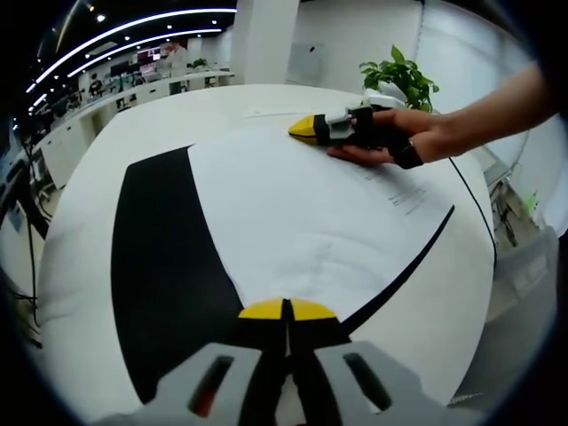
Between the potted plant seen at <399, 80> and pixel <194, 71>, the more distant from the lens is pixel <194, 71>.
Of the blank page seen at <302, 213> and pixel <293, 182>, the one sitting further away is pixel <293, 182>.
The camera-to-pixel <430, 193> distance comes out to 9.7 inches.
